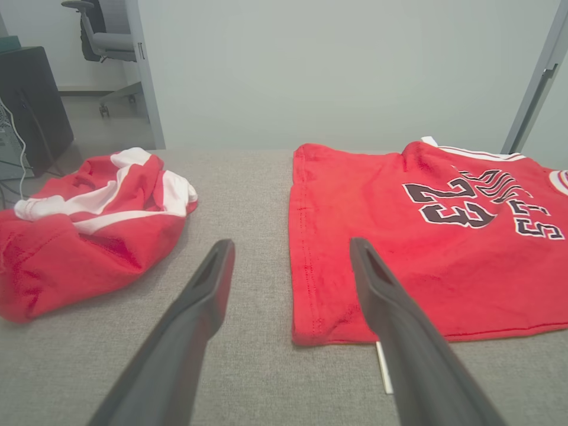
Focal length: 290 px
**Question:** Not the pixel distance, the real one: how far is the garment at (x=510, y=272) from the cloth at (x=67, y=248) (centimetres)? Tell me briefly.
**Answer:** Close to 35 cm.

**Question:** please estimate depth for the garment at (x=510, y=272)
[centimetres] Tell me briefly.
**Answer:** 23 cm, roughly.

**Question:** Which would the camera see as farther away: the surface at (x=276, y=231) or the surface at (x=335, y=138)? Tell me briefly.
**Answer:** Probably the surface at (x=335, y=138).

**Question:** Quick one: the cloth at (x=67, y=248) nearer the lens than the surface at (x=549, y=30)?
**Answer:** yes

